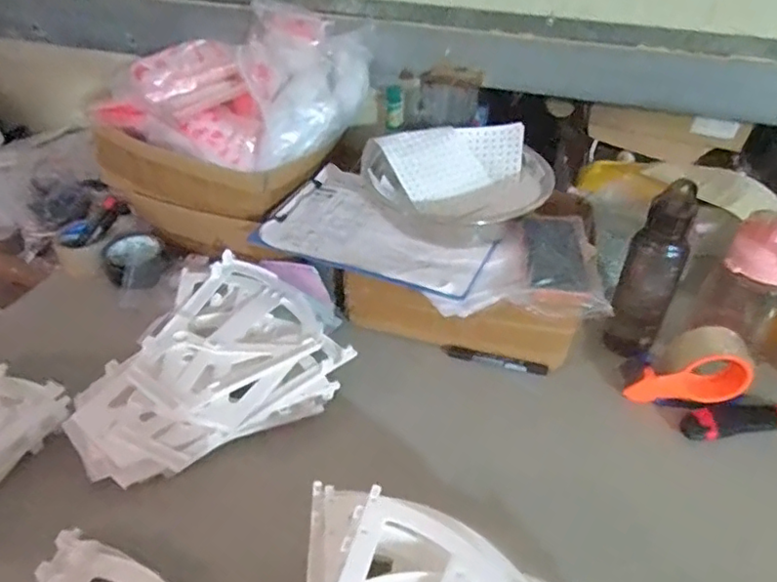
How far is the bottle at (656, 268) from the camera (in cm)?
71.9
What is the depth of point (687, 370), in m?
0.685
